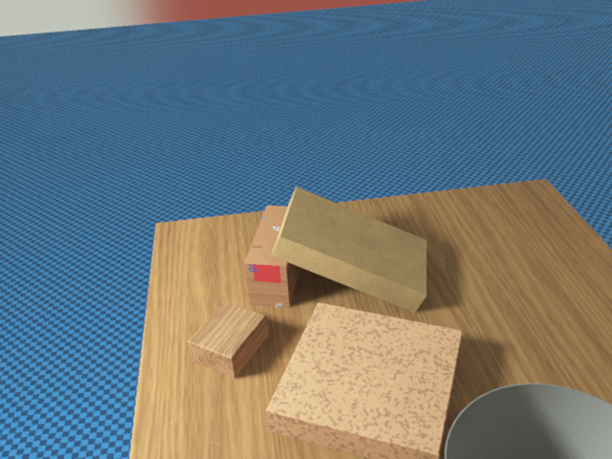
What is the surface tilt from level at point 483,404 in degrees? 73
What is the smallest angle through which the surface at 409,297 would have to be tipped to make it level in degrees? 90
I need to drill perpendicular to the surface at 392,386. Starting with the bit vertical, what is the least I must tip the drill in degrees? 0
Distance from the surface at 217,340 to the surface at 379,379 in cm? 18
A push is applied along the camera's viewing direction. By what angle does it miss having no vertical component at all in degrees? 35
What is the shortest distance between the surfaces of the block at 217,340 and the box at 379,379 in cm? 5
